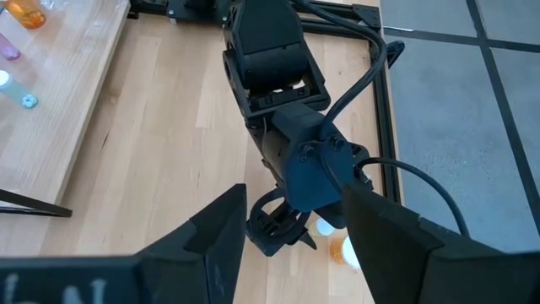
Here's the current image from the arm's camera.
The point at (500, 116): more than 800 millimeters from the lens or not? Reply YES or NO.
YES.

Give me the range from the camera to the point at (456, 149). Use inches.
58.2 inches.

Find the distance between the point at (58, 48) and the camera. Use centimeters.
46.3 centimeters.

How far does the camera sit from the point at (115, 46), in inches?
19.2 inches.

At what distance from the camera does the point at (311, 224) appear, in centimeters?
44.4 centimeters.

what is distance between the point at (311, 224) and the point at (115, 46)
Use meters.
0.464 meters.

